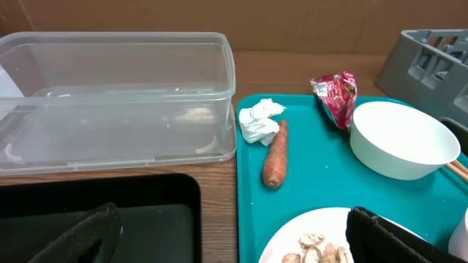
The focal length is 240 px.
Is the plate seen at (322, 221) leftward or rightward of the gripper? right
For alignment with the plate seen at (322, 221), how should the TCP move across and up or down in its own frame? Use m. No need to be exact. 0.09 right, 0.11 down
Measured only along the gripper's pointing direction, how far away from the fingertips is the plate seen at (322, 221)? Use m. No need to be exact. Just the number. 0.10
